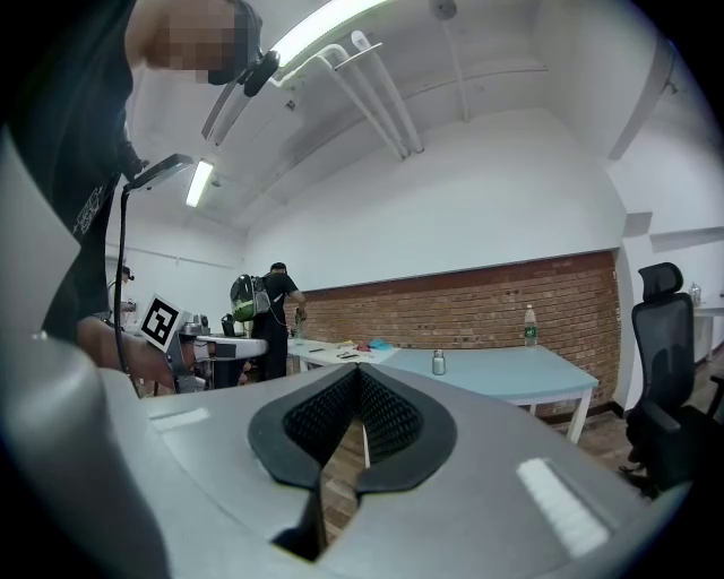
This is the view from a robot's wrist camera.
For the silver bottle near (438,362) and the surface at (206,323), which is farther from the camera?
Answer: silver bottle near (438,362)
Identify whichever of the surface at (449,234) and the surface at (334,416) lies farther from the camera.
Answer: surface at (449,234)
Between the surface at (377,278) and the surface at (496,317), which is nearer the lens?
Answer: surface at (496,317)
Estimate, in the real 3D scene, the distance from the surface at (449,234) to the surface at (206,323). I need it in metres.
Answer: 1.53
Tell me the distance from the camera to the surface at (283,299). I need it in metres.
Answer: 1.52
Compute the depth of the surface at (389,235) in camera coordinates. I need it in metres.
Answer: 1.58
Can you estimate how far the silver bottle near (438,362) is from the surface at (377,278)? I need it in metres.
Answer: 0.95
